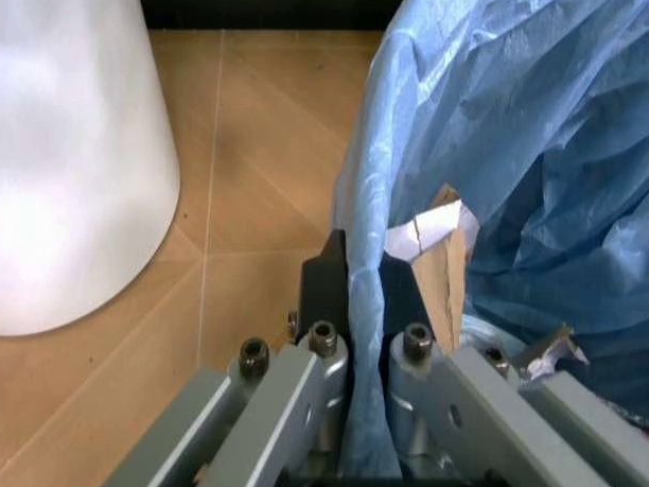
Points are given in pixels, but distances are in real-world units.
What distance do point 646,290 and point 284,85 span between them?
60.5 centimetres

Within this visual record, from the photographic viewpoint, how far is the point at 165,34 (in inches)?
27.70

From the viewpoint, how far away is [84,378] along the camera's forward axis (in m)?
0.410

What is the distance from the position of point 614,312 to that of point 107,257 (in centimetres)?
49.1

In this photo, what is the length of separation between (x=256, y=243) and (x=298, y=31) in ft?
1.383

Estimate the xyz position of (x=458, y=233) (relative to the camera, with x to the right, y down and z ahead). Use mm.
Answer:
(60, -3, 155)

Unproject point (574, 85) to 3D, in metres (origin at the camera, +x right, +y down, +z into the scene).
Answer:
(0.120, -0.057, 0.165)

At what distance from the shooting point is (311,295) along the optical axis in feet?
0.339

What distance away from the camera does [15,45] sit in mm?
256

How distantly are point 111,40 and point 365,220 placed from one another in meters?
0.361

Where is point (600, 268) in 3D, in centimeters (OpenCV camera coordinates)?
(15.3, 1.1, 19.1)

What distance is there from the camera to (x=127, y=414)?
0.399 meters

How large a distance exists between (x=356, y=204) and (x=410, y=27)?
0.053 meters

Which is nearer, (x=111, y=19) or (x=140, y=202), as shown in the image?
(x=111, y=19)

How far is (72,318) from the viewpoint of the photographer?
1.417 feet

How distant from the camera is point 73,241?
0.377 m

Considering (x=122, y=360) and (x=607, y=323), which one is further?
(x=122, y=360)

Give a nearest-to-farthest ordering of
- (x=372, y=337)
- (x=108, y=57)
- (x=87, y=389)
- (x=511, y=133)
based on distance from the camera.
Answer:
(x=372, y=337)
(x=511, y=133)
(x=108, y=57)
(x=87, y=389)

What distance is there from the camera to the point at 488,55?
0.525 feet

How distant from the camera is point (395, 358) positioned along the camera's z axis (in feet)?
0.288

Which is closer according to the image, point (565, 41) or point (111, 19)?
point (565, 41)

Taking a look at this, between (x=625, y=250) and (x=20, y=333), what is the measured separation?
591 millimetres

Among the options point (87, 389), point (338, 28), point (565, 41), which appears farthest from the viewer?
point (338, 28)
